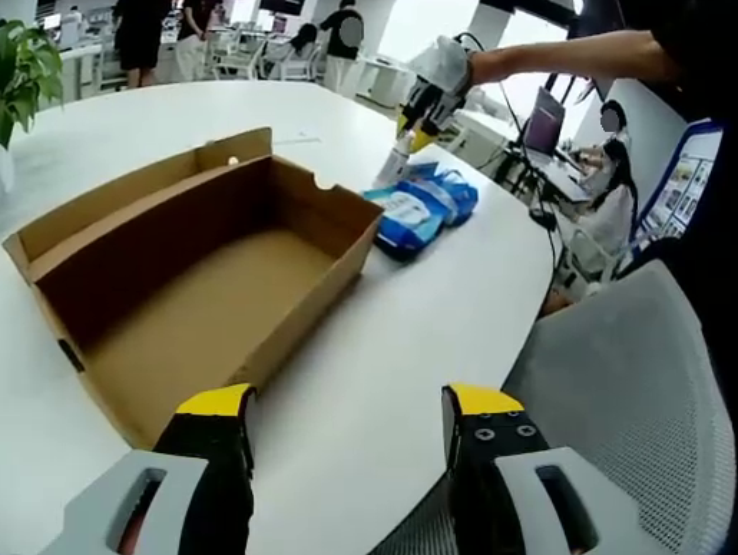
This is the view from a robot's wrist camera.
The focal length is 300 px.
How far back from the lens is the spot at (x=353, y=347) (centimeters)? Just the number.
28.4
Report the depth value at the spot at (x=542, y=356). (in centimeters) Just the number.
33.2
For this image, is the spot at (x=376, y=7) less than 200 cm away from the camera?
no
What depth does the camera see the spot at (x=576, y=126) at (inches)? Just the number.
128.4
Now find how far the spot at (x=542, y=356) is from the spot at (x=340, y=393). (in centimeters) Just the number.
25.9
